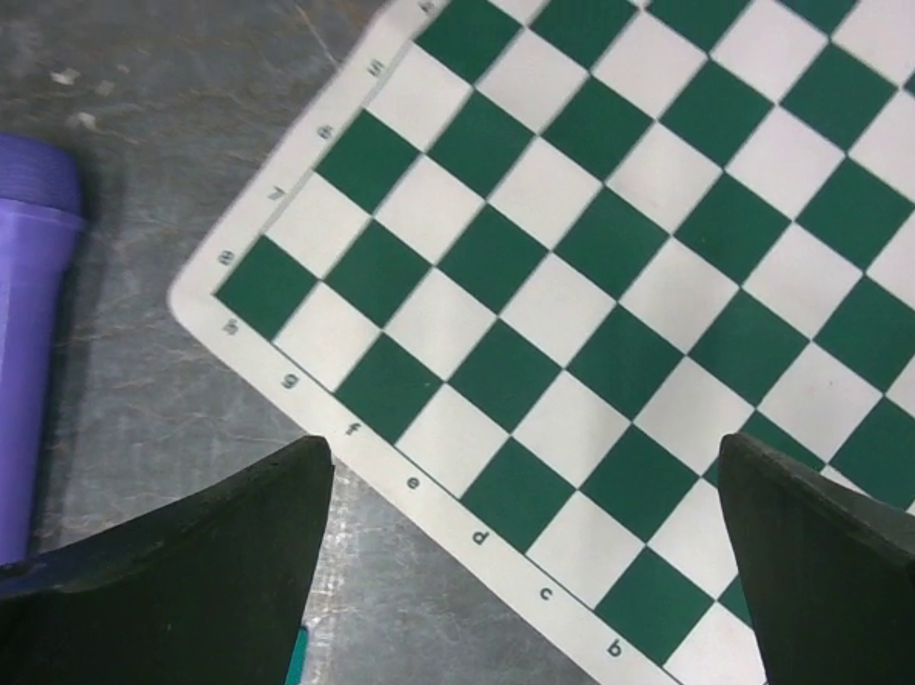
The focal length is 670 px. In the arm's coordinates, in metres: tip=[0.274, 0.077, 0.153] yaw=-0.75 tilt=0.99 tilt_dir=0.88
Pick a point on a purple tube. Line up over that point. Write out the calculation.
Purple tube: at (13, 193)
Where the gripper would land: (556, 443)
Error right in the picture ≈ -0.222 m
Error up in the picture ≈ 0.105 m
Picture right, in the arm's axes = (cos(yaw), sin(yaw)) = (cos(-0.75), sin(-0.75)) = (0.732, -0.682)
Picture up, in the arm's axes = (-sin(yaw), cos(yaw)) = (0.682, 0.732)
Move = error right × picture right + error up × picture up = -0.222 × (0.732, -0.682) + 0.105 × (0.682, 0.732) = (-0.091, 0.228) m
Target = tip + move = (0.274, 0.077) + (-0.091, 0.228) = (0.183, 0.305) m
Length of the move = √((-0.091)² + 0.228²) = 0.245 m
Already lined up (within 0.02 m)? 0.245 ≥ 0.02, so no
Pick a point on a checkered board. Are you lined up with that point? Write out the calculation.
Checkered board: at (626, 230)
Where the gripper would land: (556, 443)
Error right in the picture ≈ 0.031 m
Error up in the picture ≈ 0.093 m
Picture right, in the arm's axes = (cos(yaw), sin(yaw)) = (cos(-0.75), sin(-0.75)) = (0.732, -0.682)
Picture up, in the arm's axes = (-sin(yaw), cos(yaw)) = (0.682, 0.732)
Move = error right × picture right + error up × picture up = 0.031 × (0.732, -0.682) + 0.093 × (0.682, 0.732) = (0.086, 0.047) m
Target = tip + move = (0.274, 0.077) + (0.086, 0.047) = (0.360, 0.124) m
Length of the move = √(0.086² + 0.047²) = 0.098 m
Lined up (within 0.02 m)? 0.098 ≥ 0.02, so no
